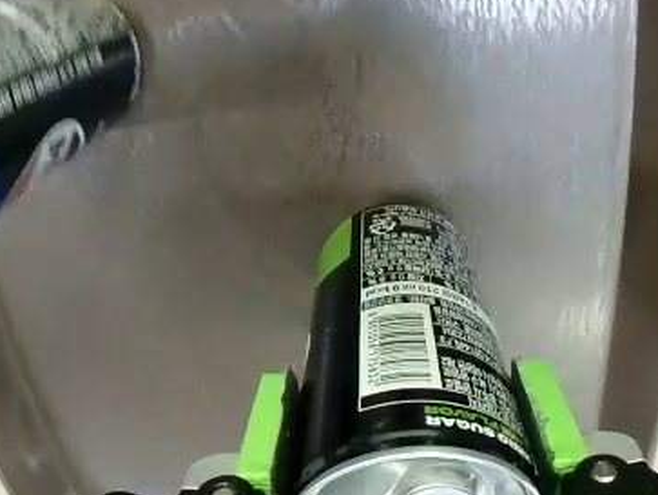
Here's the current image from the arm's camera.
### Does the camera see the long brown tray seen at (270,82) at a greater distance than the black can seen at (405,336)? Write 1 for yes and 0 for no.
1

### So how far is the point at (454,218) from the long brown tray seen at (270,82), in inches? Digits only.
3.0

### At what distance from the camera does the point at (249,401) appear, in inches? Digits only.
10.4

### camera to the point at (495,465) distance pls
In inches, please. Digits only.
4.5

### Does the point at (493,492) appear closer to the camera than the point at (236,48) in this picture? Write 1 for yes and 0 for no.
1

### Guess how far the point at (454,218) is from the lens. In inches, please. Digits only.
8.8

